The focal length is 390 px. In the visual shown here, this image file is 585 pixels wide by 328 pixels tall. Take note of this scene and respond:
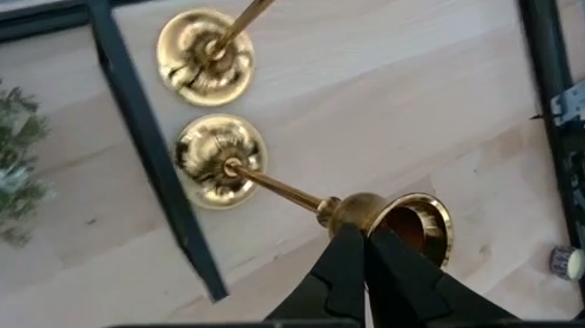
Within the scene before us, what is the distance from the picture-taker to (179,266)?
16.68 inches

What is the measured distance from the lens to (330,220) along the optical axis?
0.382 feet

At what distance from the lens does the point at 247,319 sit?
0.453m

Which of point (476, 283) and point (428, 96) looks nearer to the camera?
point (428, 96)

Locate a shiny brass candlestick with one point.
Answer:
(296,193)

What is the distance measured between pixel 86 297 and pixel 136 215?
3.58 inches

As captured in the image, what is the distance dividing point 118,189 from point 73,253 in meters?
0.073

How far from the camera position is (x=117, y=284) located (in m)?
0.401

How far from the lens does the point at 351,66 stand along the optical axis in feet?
1.062

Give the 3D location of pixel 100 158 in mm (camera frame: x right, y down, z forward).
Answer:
(-186, -6, 392)

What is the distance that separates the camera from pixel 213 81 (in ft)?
0.894

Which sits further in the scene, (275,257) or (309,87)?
(275,257)

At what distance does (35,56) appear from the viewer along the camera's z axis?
36.8 centimetres

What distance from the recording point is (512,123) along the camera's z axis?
0.410 m

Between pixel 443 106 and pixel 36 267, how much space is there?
1.361 ft

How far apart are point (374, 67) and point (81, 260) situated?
333 millimetres

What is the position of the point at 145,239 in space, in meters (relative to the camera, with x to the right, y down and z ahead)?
(-0.151, 0.078, 0.410)

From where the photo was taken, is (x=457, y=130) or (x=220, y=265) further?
(x=457, y=130)
